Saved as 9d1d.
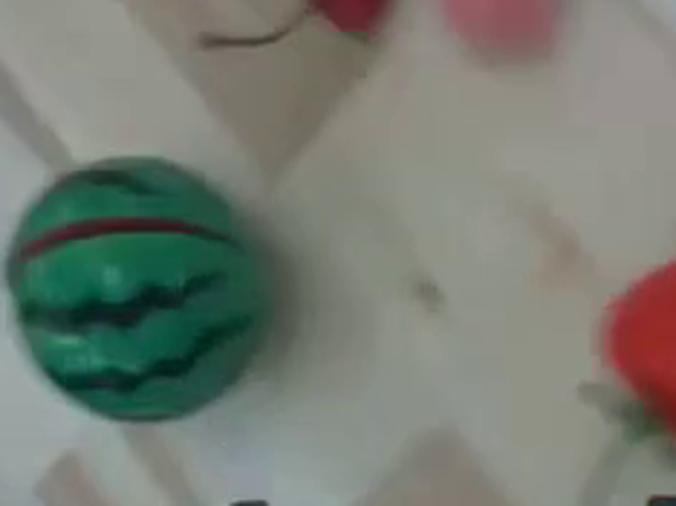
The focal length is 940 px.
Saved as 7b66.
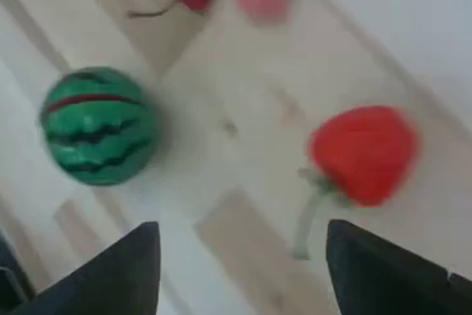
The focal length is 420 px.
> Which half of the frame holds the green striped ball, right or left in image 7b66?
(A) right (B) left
(B)
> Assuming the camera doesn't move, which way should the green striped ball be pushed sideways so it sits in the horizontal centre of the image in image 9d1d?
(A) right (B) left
(A)
